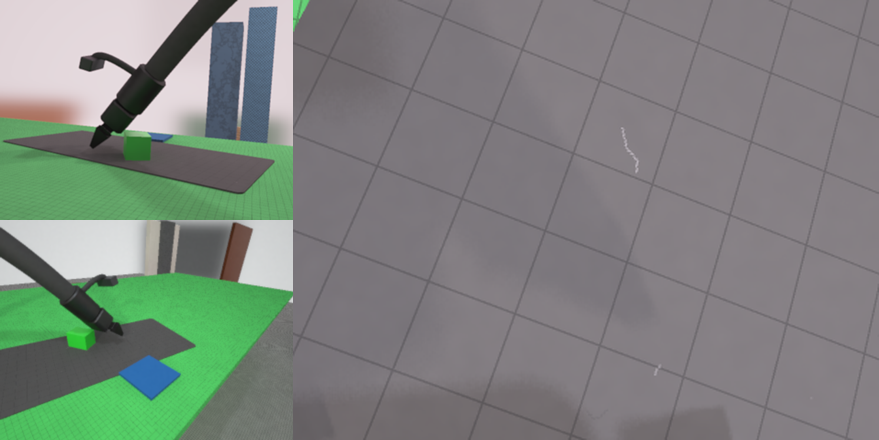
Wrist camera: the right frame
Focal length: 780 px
Prompt: Depth to point (580, 283), please.
Response: 16.2 centimetres

Prompt: What is the depth value of point (513, 179)?
Response: 16.5 centimetres

Prompt: Range to point (862, 362)?
Response: 17.1 centimetres

Prompt: Can you measure point (580, 283) to point (513, 179)?
Response: 2.6 centimetres

Prompt: What distance separates point (740, 294) from the camera?
Response: 16.9 centimetres

